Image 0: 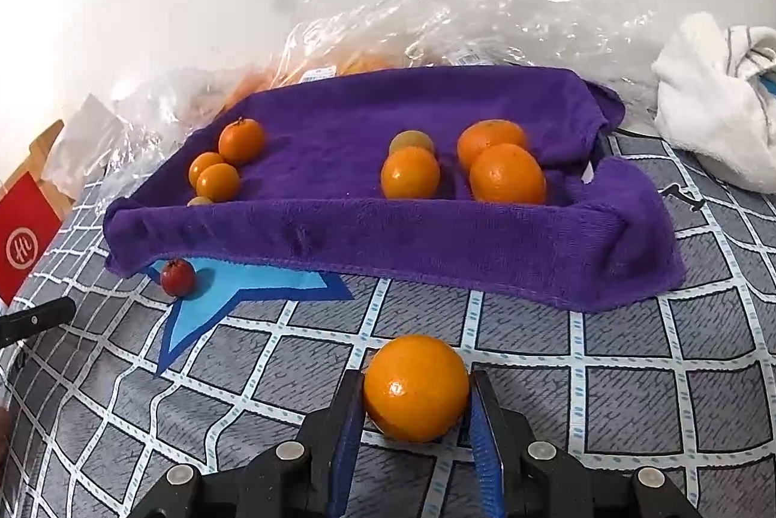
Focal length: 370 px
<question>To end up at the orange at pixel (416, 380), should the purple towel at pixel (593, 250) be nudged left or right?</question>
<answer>left</answer>
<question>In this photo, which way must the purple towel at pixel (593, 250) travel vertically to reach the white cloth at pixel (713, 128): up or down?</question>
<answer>up</answer>
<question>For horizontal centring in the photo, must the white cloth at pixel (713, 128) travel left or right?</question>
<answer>left</answer>
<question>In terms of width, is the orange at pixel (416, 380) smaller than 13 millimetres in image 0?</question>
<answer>No</answer>
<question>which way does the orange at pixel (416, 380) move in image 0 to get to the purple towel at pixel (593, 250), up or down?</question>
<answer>up</answer>
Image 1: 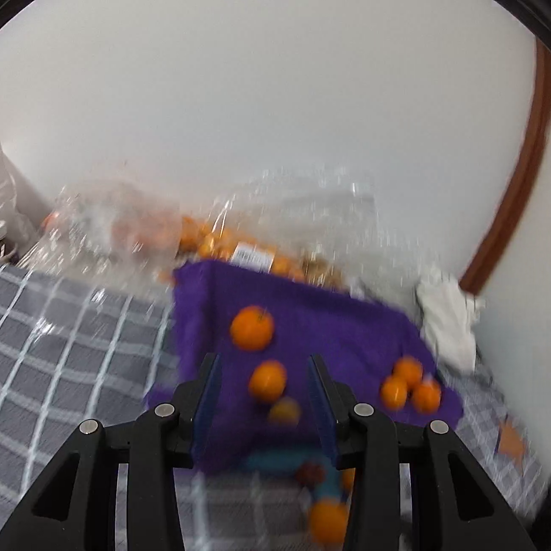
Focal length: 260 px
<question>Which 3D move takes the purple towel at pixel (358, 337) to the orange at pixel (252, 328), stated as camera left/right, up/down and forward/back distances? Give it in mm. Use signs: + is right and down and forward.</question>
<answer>(-144, -29, -102)</answer>
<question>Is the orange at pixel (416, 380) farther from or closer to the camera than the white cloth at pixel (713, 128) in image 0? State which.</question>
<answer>closer</answer>
